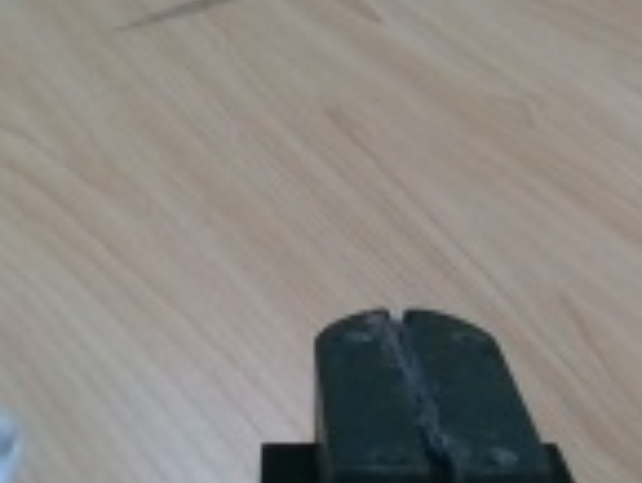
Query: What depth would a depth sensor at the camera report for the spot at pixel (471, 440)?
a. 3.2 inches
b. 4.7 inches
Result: a
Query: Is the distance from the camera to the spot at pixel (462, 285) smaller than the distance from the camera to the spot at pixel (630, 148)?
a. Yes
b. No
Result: a
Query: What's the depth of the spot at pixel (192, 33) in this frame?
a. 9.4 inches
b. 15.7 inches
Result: b
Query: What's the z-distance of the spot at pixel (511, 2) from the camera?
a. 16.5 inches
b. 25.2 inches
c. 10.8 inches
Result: a
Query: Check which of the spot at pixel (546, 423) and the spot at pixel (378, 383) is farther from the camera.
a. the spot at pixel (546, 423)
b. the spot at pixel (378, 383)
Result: a
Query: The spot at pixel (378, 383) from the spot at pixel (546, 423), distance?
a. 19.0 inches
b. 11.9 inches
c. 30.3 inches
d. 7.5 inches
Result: d
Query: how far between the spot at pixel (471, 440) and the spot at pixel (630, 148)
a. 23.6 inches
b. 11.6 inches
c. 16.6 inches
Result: b
